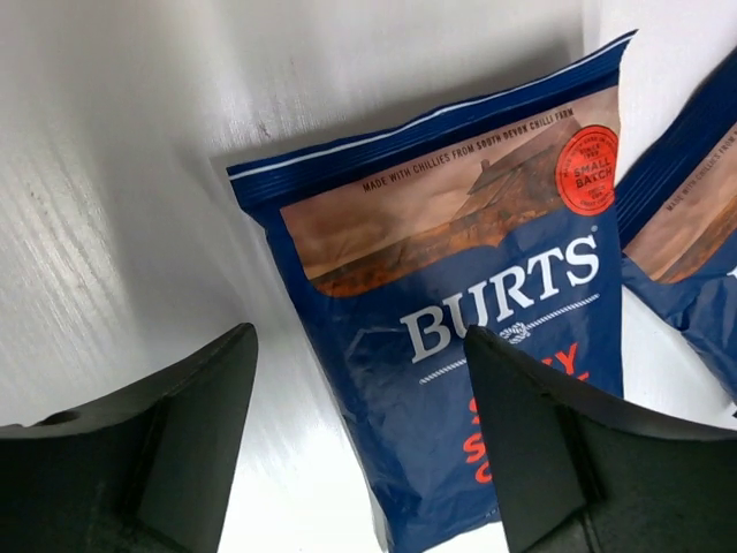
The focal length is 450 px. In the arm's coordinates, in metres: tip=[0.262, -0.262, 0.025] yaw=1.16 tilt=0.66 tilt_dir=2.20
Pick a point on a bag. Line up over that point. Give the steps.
Bag: pixel (458, 218)
Going straight down, the gripper lands at: (364, 338)
Offset right in the image ≈ 0.029 m
Offset up in the image ≈ 0.040 m
Image right, in the arm's axes = (cos(yaw), sin(yaw)) = (cos(1.16), sin(1.16)) = (0.399, 0.917)
Image up, in the arm's axes = (-sin(yaw), cos(yaw)) = (-0.917, 0.399)
Move = offset right * image right + offset up * image up = 0.029 * (0.399, 0.917) + 0.040 * (-0.917, 0.399) = (-0.025, 0.043) m
New position = tip + move = (0.262, -0.262) + (-0.025, 0.043) = (0.237, -0.219) m
Distance to move = sqrt((-0.025)^2 + 0.043^2) = 0.050 m
Lined up before moving (within 0.02 m)? 0.050 >= 0.02, so no
